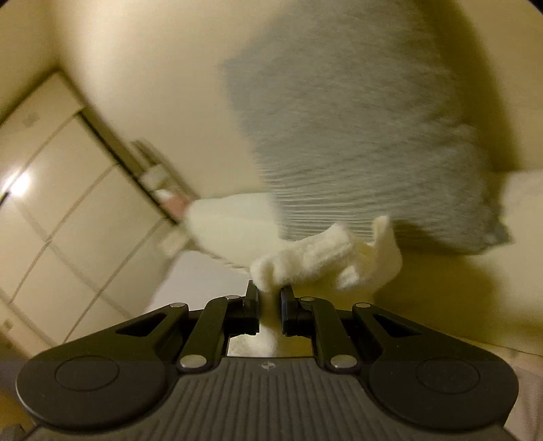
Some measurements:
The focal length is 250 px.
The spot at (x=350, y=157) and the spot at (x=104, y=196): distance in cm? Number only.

181.0

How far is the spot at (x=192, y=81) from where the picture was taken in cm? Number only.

59.4

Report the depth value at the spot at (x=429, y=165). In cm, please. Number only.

21.7

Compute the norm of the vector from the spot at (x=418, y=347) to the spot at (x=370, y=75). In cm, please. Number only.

25.4

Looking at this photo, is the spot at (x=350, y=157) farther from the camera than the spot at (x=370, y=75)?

Yes

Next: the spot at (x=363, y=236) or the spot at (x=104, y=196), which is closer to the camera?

spot at (x=363, y=236)

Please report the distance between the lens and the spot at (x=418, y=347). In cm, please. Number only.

5.7

